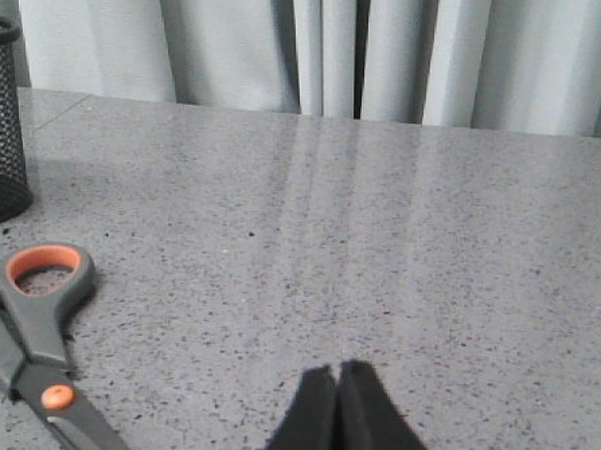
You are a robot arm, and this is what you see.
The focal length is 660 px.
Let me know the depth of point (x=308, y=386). 10.3 cm
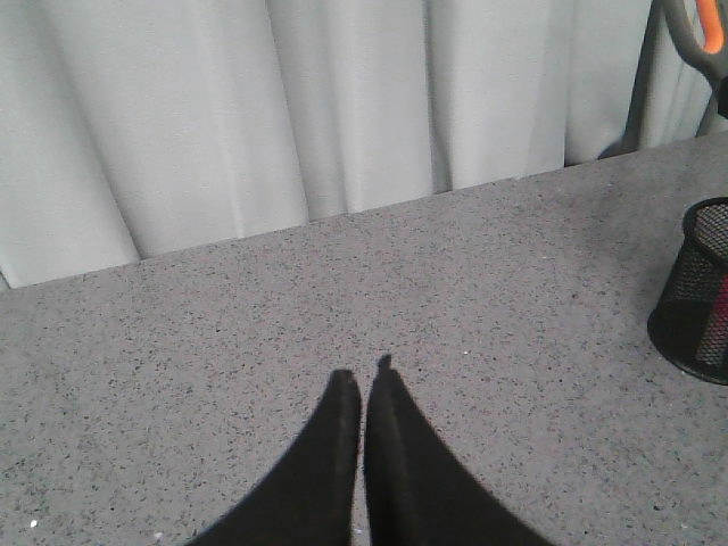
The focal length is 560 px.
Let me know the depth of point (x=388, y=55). 46.5 cm
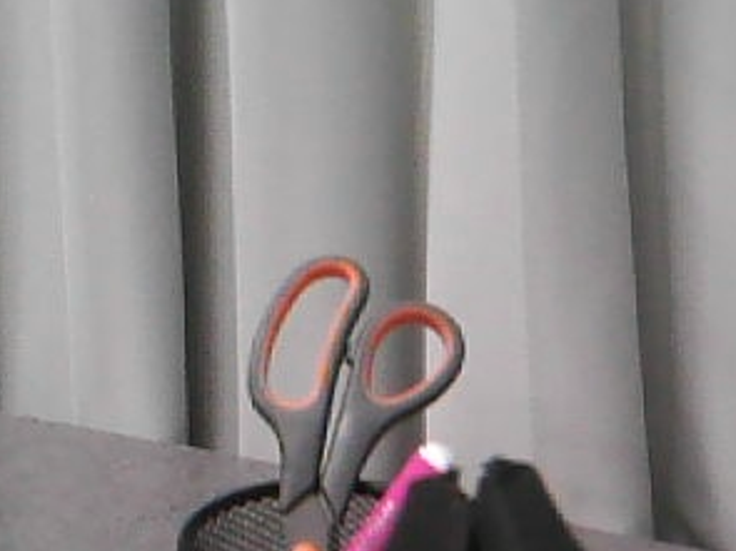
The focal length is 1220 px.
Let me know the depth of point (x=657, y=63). 61.4 cm
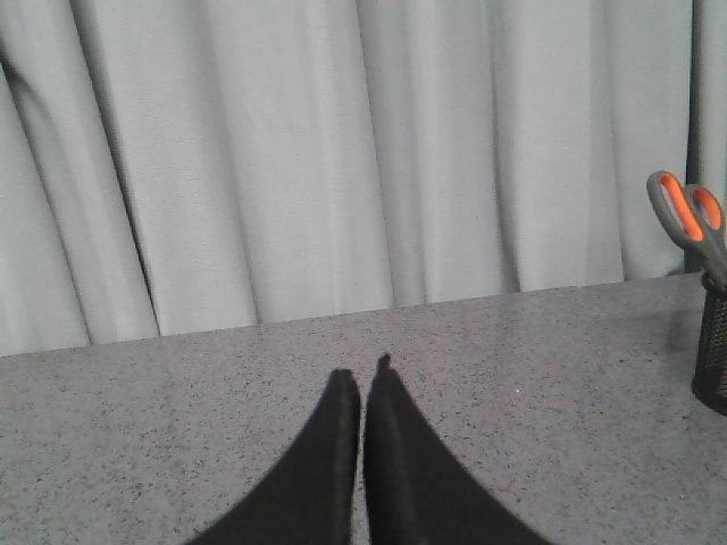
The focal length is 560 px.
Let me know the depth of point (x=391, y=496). 7.2 cm
